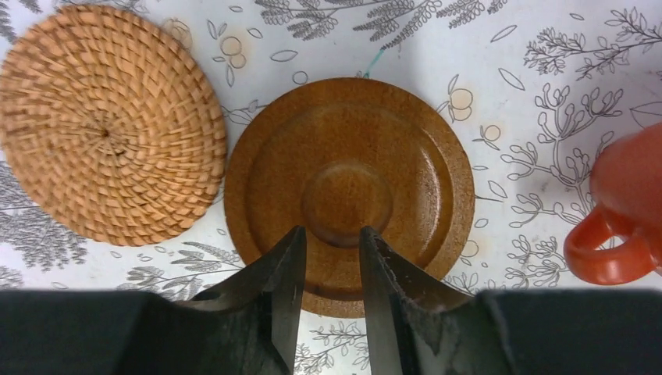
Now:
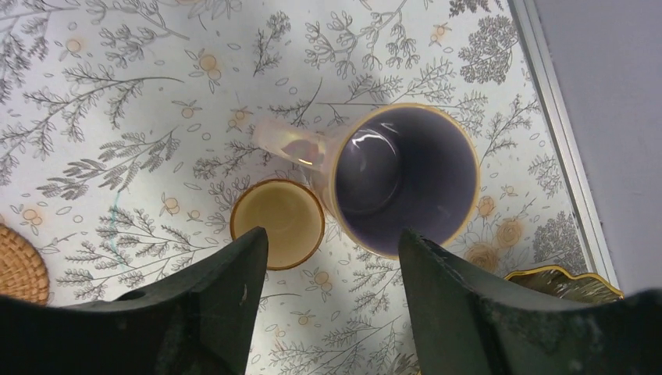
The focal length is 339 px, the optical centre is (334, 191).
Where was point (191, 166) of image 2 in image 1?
[528, 38]
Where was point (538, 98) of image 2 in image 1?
out of view
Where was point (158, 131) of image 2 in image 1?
out of view
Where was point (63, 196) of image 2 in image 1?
[291, 29]
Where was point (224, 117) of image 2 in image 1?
out of view
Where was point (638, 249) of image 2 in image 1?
out of view
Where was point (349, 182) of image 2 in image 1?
out of view
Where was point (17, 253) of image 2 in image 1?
[197, 106]
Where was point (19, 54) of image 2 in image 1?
out of view
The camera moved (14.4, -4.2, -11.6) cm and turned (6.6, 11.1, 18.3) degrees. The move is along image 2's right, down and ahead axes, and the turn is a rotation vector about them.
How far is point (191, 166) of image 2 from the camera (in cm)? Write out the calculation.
In image 1: (528, 38)
Lens distortion: small
With the camera's turn undone = (528, 38) rotated by (-6.6, -11.1, -18.3) degrees = (399, 55)
Shift in x = 399 − 191 = 208 px
Pixels from centre = 399 − 334 = 65 px
Depth = (focal length × move right − pixels from centre × move ahead) / shift = (339 × 14.4 − 65 × (-11.6)) / 208 = (4881.6 − (-754)) / 208 = 5635.6 / 208 = 27.1 cm
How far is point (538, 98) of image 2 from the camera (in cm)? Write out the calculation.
In image 1: out of view, so can't triangulate
Depth ≈ 32.8 cm
